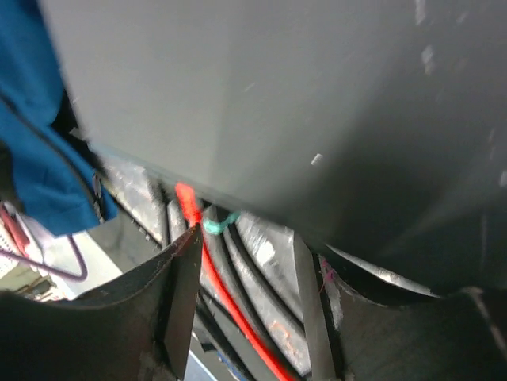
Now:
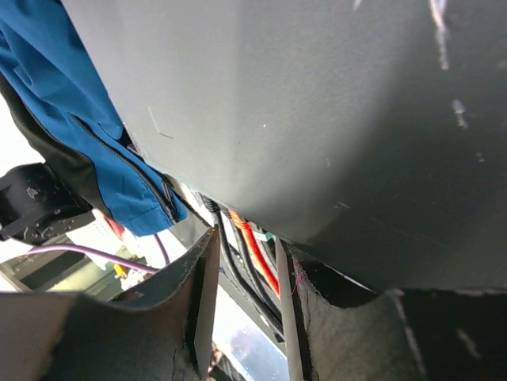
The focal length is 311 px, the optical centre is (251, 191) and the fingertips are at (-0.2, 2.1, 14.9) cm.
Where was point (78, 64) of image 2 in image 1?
[25, 30]
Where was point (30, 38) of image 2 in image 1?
out of view
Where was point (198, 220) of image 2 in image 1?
[128, 221]
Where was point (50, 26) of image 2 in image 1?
out of view
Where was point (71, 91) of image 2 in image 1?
[4, 59]
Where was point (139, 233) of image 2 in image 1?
[57, 232]
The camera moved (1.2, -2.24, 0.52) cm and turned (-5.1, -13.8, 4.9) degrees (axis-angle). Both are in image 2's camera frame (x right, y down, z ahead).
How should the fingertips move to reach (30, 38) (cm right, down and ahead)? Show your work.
Same point in image 1: out of view, so can't triangulate
Estimated depth ≈ 18.7 cm
Right of the camera ≈ -13.5 cm
Down from the camera ≈ -9.3 cm
Offset = (right, down, depth) - fingertips = (-13.5, -9.3, 18.7) - (-0.2, 2.1, 14.9) = (-13.3, -11.4, 3.8) cm
Between the fingers? no
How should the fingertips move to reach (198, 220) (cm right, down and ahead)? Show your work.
Same point in image 1: (128, 221)
Lens distortion: small
Corrected for the turn = (128, 221) rotated by (5.1, 13.8, -4.9) degrees = (211, 199)
Shift in y = 199 - 220 = -21 px
Pixels from centre = 199 - 191 = 8 px
Depth = (focal length * move down - pixels from centre * move ahead) / shift = (311 * (-2.24) - 8 * 0.52) / (-21) = (-696.64 - 4.16) / (-21) = -700.8 / (-21) = 33.4 cm
Right of the camera = (x - centre x) * depth / focal length = (198 - 251) * 33.4 / 311 = -5.7 cm
Down from the camera = (y - centre y) * depth / focal length = (220 - 191) * 33.4 / 311 = 3.1 cm
Offset = (right, down, depth) - fingertips = (-5.7, 3.1, 33.4) - (-0.2, 2.1, 14.9) = (-5.5, 1.0, 18.5) cm
Between the fingers? no
